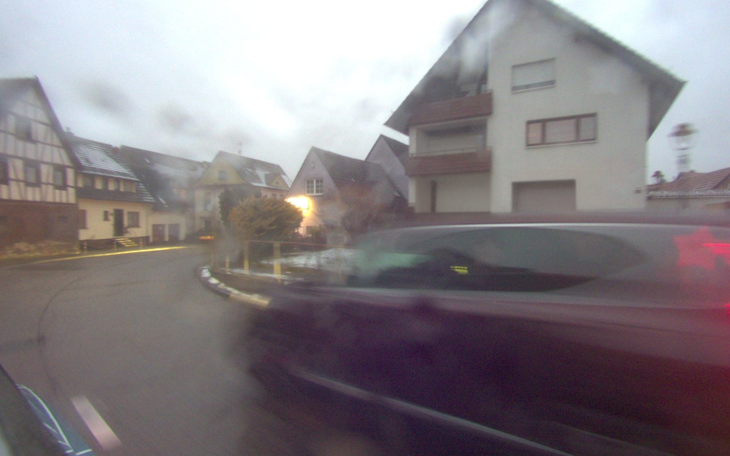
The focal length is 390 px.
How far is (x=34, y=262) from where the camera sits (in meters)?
17.6

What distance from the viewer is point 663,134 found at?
16099 millimetres

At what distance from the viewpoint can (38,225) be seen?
2019 centimetres

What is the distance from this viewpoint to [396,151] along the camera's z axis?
36382 millimetres

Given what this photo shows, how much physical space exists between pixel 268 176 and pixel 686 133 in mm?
46826

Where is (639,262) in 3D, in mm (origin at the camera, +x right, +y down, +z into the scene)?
(1276, 154, 1817)

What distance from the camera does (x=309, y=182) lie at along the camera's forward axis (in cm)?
2875

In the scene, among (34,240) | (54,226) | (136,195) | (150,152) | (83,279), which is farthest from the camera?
(150,152)

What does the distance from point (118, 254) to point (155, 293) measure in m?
18.6

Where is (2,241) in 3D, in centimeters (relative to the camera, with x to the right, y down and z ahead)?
(-1718, 62, 1804)

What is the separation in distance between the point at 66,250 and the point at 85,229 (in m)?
7.24

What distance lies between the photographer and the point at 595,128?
1759 centimetres

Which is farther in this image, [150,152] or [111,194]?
[150,152]

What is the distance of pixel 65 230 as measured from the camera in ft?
73.2

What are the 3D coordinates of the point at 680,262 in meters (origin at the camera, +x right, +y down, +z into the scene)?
(1.37, 0.15, 1.71)

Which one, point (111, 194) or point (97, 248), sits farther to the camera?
point (111, 194)

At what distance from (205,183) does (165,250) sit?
18.9m

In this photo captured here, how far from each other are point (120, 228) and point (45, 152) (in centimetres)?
1275

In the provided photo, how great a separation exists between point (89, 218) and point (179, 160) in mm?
24360

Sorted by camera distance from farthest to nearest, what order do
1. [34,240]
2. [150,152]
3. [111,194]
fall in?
[150,152], [111,194], [34,240]

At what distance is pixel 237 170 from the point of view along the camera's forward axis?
46.7 metres

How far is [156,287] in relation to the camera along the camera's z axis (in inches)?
452

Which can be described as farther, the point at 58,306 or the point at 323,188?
the point at 323,188
